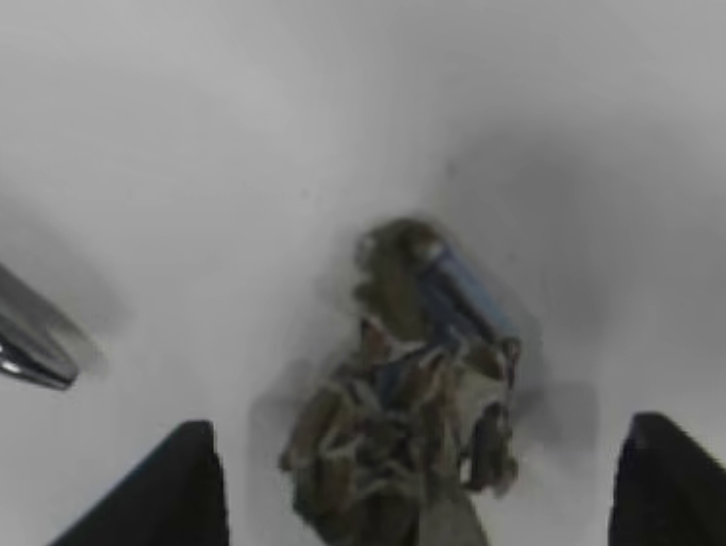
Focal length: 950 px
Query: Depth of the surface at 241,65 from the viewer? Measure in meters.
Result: 0.12 meters
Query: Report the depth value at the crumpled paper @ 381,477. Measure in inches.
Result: 4 inches
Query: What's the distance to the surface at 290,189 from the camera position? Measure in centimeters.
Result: 13 centimeters
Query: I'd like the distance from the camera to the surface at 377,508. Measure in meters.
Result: 0.11 meters
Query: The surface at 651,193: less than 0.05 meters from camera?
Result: No
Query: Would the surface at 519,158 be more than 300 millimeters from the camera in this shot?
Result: No
